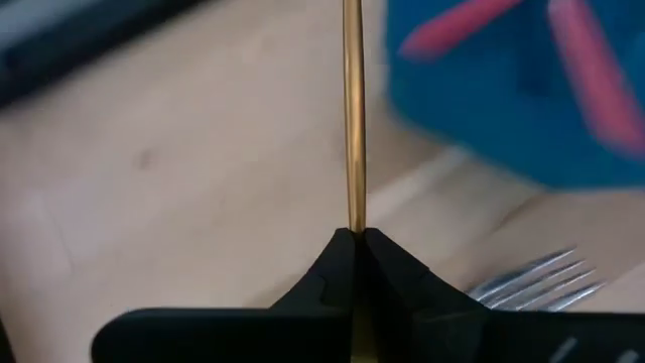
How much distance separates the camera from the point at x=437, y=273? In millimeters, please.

158mm

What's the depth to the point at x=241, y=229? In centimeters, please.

16.5cm

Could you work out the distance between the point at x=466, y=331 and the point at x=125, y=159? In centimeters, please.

18.5cm

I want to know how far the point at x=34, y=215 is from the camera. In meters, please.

0.170m

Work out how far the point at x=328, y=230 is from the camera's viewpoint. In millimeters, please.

163mm

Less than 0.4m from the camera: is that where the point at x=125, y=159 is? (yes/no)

Yes

